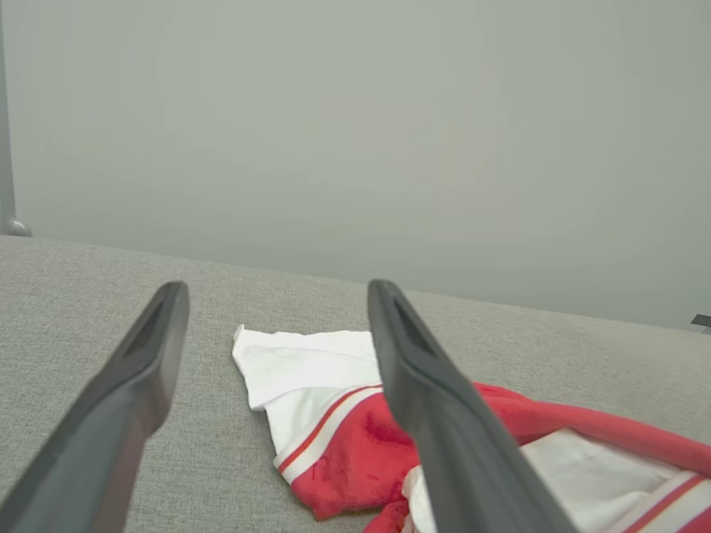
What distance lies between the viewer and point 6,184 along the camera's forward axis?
1.877ft

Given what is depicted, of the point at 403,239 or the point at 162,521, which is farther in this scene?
the point at 403,239

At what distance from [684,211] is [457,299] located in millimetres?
470

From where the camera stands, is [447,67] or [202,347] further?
[447,67]

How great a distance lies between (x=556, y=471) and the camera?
24.4 centimetres

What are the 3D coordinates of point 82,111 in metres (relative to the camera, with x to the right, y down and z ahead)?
(-0.359, -0.209, 0.545)

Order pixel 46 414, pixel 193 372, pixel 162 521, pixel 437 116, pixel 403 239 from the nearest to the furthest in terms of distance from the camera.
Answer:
1. pixel 162 521
2. pixel 46 414
3. pixel 193 372
4. pixel 437 116
5. pixel 403 239

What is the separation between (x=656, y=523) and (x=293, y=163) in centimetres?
52.7

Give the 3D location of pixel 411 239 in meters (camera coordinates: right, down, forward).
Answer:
(0.081, -0.042, 0.721)

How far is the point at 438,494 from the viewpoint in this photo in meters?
0.072

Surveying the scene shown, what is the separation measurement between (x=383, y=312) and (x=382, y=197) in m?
0.595

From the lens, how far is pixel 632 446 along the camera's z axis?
0.788 feet

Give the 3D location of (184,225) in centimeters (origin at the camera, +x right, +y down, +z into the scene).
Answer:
(-25.3, -6.3, 64.9)

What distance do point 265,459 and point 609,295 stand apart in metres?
0.747

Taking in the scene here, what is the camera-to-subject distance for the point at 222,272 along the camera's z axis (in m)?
0.426

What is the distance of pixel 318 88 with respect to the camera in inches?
23.14

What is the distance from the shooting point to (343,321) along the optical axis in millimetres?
393

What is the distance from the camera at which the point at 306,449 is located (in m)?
0.245

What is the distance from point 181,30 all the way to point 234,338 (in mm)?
418

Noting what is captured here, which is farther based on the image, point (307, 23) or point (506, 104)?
point (506, 104)

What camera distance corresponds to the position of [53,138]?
1.818 ft

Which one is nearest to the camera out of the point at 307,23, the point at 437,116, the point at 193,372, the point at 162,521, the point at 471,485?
the point at 471,485

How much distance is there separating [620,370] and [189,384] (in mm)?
389
